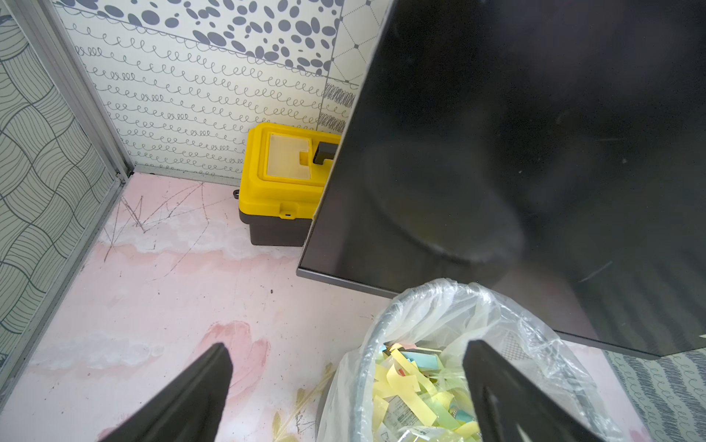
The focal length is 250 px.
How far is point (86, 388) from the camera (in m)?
0.330
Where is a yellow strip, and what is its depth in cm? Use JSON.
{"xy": [400, 360], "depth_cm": 35.5}
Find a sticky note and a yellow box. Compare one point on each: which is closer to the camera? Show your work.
Sticky note: pixel (400, 382), depth ≈ 32.7 cm
Yellow box: pixel (278, 192), depth ≈ 38.0 cm
Depths: 32.7 < 38.0
Answer: sticky note
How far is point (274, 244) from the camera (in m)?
0.504
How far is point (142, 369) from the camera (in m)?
0.355
